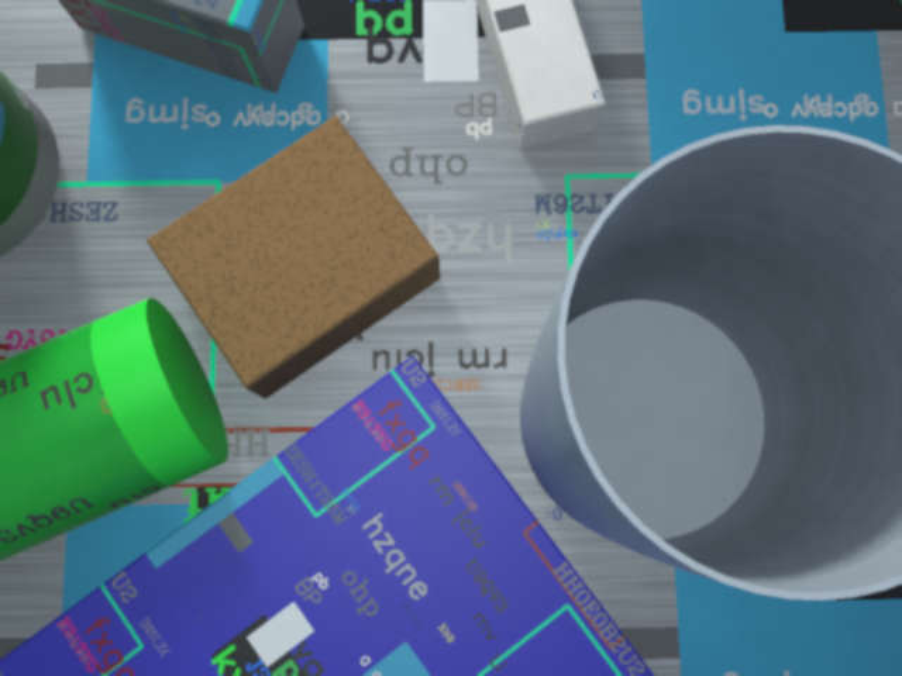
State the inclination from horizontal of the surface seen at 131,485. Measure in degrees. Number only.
65

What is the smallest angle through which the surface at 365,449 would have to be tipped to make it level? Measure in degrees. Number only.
0

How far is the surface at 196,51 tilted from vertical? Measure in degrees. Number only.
0

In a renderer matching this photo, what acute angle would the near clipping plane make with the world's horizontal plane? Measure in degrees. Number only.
10

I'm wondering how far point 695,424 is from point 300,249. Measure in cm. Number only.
12.4

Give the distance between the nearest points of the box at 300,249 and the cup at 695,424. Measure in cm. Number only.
3.6

